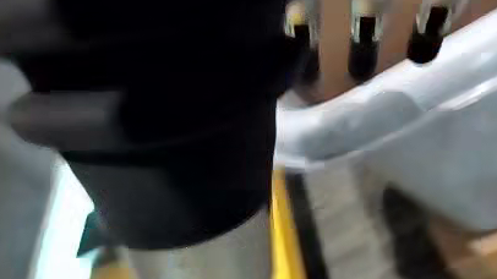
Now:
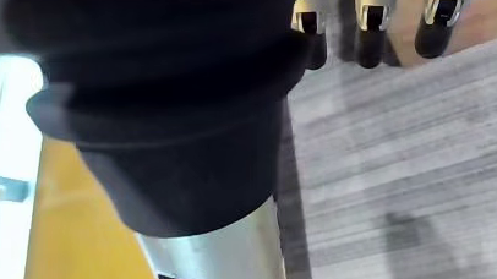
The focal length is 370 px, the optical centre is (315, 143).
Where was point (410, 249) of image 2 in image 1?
out of view
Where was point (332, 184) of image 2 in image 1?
out of view
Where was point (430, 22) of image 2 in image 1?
on the gripper
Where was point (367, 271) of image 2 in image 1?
out of view
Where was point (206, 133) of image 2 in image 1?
on the gripper
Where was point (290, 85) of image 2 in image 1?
on the gripper
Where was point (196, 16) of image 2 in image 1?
on the gripper
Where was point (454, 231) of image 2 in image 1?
out of view
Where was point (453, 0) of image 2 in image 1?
on the gripper
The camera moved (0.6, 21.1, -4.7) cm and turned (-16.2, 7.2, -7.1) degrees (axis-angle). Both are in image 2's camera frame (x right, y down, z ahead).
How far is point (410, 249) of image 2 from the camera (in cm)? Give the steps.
In image 1: out of view, so can't triangulate
Estimated depth ≈ 58.4 cm
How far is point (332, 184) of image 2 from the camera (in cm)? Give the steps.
In image 1: out of view, so can't triangulate
Estimated depth ≈ 67.7 cm
